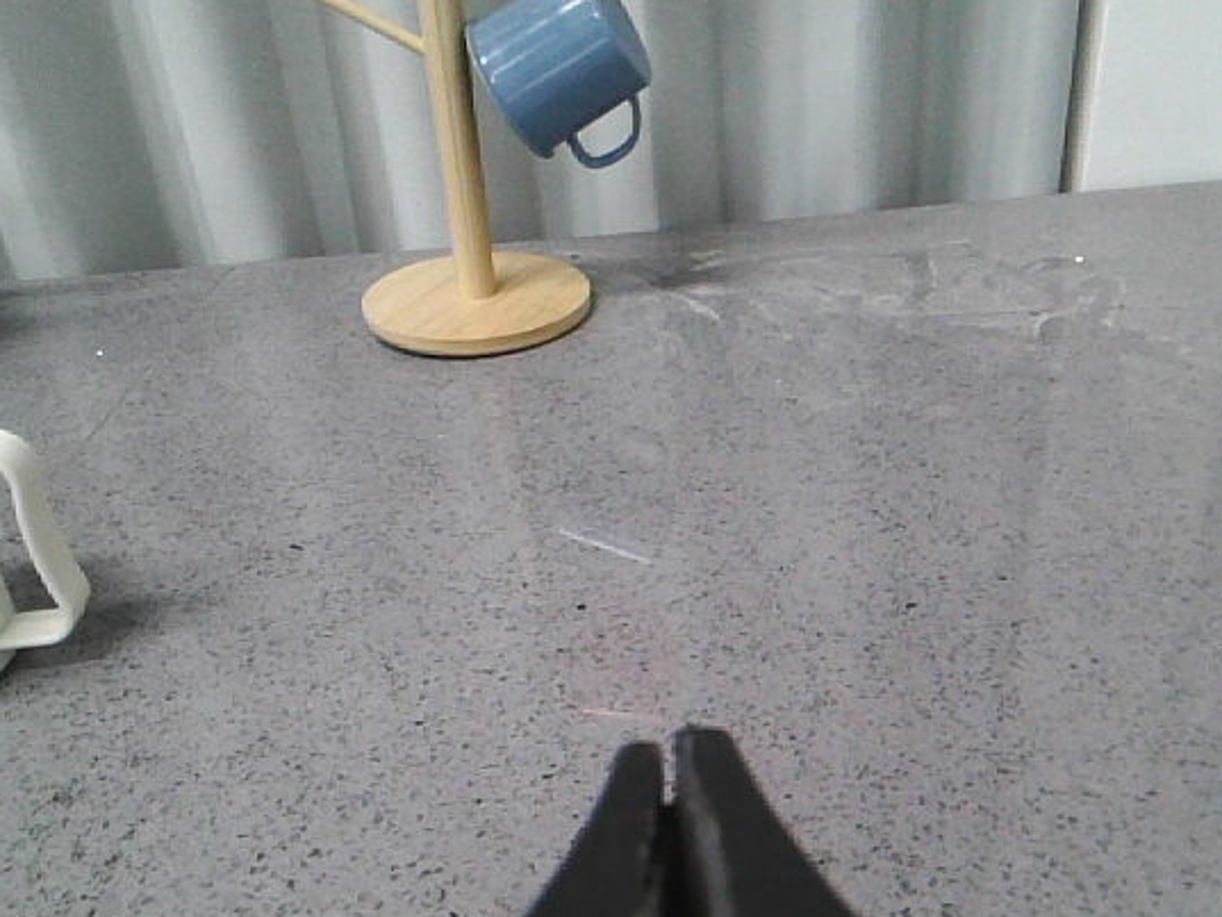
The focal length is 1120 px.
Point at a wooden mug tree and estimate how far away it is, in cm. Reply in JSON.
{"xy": [472, 303], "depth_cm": 61.3}
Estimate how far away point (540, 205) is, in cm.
74.8
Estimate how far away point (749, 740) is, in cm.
33.1
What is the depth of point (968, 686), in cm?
34.6
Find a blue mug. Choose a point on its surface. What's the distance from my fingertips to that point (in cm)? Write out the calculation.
Where the fingertips would meet: pixel (693, 825), depth ≈ 11.7 cm
Blue mug: pixel (558, 60), depth ≈ 52.3 cm
Forward = object depth - fingertip depth = 52.3 - 11.7 = 40.6 cm
Right of the fingertips ≈ -5.2 cm
Down from the fingertips ≈ -24.4 cm
Distance = sqrt(forward^2 + right^2 + down^2) = sqrt(40.6^2 + (-5.2)^2 + (-24.4)^2) = 47.7 cm
